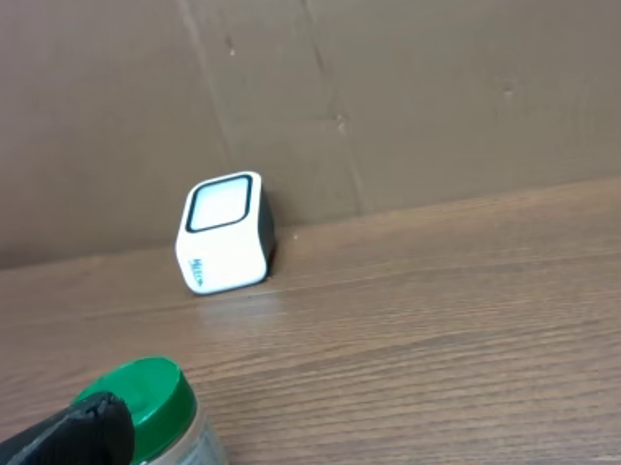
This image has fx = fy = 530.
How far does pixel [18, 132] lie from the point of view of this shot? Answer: 748mm.
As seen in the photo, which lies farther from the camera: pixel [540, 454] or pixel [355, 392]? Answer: Pixel [355, 392].
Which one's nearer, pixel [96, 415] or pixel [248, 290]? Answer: Pixel [96, 415].
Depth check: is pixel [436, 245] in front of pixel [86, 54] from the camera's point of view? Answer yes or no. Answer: Yes.
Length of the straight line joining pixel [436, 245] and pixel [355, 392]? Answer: 206mm.
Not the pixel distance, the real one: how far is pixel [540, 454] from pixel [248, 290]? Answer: 345mm.
